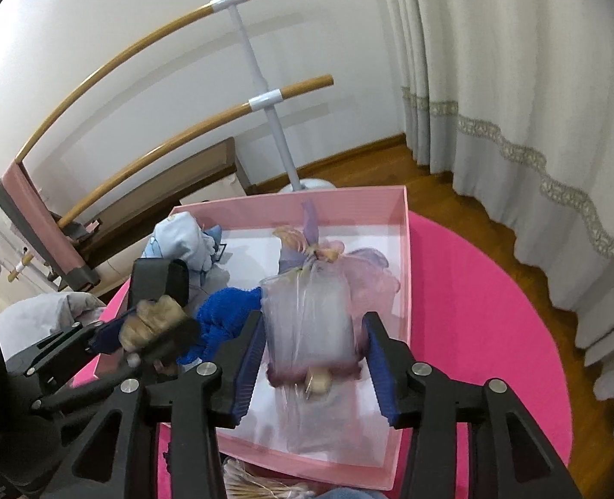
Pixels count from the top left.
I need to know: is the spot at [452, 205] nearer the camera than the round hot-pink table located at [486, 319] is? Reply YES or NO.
NO
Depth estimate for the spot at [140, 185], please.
About 130.1 centimetres
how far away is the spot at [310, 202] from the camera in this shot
About 26.5 centimetres
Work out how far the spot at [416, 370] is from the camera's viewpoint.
About 7.4 centimetres
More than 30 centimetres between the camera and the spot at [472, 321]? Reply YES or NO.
NO
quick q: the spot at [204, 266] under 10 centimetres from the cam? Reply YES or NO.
NO
